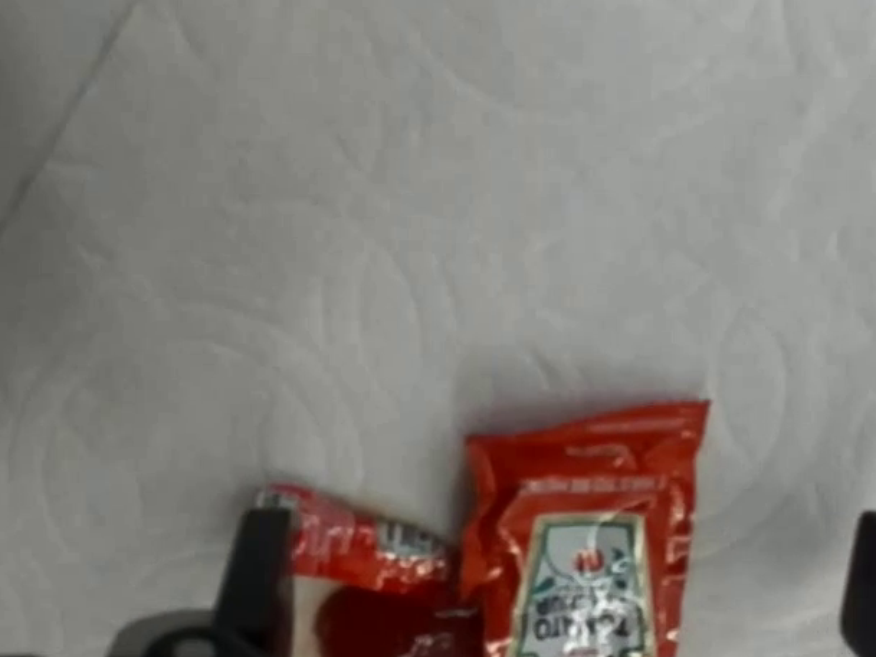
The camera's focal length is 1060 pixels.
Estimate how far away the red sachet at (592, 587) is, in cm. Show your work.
True size ~ 3.6 cm
Endpoints: (462, 580), (681, 592)
Size in the image = sqrt((681 - 462)**2 + (592 - 580)**2) = 219 px
Distance from the camera = focal length * true size / size in the image = 1060 * 3.6 / 219 = 17.4 cm
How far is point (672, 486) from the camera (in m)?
0.17
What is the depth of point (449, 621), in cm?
17.5
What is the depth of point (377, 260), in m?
0.16
